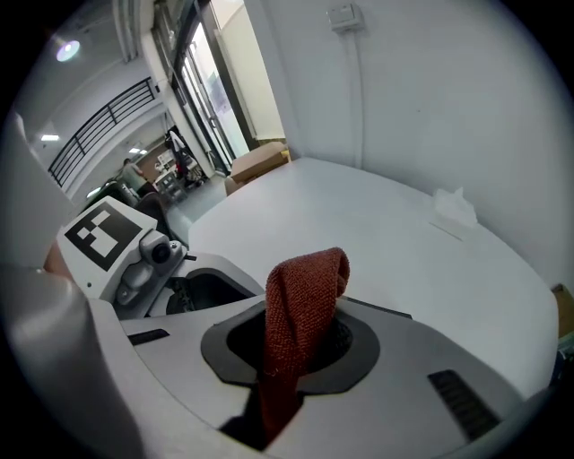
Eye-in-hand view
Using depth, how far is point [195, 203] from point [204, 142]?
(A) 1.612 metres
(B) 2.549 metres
(A)
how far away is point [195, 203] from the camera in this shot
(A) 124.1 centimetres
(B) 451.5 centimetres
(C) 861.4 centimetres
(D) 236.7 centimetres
(D)
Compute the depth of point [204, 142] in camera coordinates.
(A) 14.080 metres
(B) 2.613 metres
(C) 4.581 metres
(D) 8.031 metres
(B)
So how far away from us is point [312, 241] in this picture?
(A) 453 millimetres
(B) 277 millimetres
(B)
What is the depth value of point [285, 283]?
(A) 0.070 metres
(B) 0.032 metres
(A)
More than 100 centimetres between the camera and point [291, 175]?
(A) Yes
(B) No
(B)
